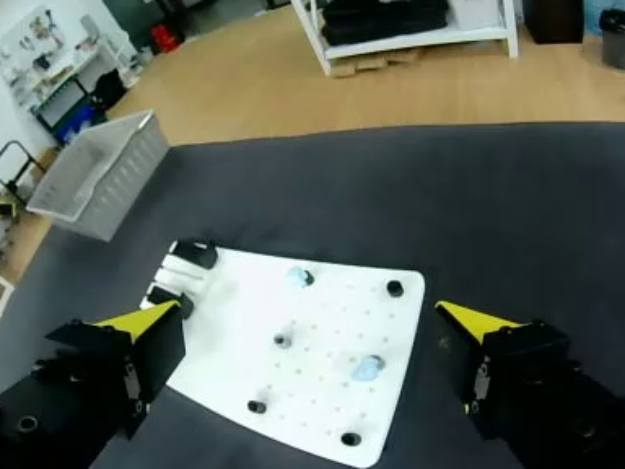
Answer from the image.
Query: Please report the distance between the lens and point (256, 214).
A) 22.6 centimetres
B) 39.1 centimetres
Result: B) 39.1 centimetres
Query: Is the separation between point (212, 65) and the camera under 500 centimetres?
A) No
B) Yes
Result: B) Yes
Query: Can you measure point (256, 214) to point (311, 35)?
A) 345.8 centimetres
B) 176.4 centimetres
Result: B) 176.4 centimetres
